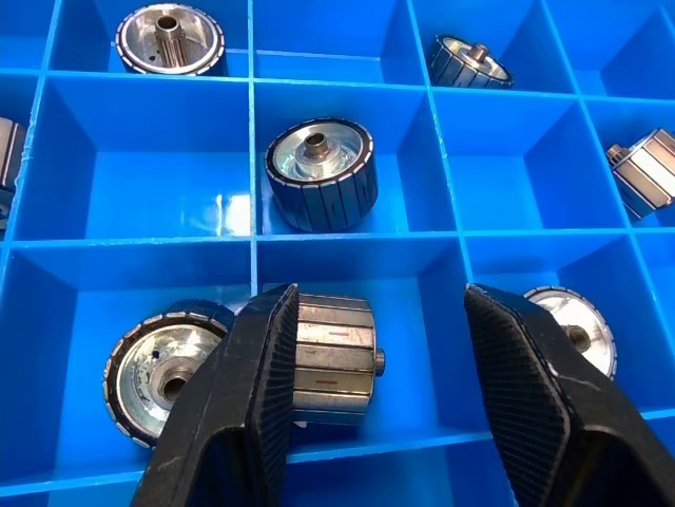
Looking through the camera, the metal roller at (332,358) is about 101 millimeters away.
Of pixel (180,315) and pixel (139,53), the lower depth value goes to pixel (180,315).
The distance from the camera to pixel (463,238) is 113 millimeters.
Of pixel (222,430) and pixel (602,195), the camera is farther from pixel (602,195).
